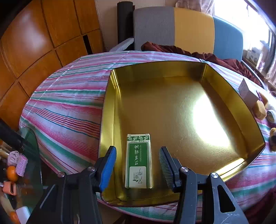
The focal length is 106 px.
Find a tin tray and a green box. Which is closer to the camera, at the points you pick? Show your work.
Tin tray: pixel (172, 107), depth ≈ 21.1 cm
Green box: pixel (139, 162), depth ≈ 11.9 cm
Depths: 11.9 < 21.1
Answer: green box
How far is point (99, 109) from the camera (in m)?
0.233
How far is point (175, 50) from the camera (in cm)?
46.3
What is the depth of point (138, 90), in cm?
25.2
